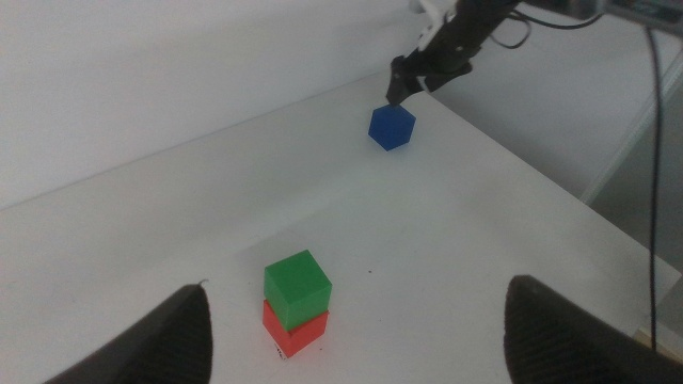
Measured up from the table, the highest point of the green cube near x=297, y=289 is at 4.5 inches.
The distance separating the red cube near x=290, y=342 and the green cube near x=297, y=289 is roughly 3.0 inches.
